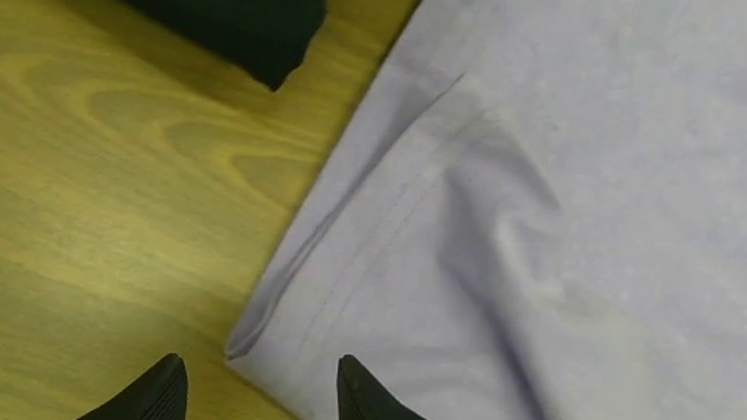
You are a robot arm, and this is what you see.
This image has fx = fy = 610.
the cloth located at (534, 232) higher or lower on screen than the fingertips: Higher.
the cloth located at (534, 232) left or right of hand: Right.
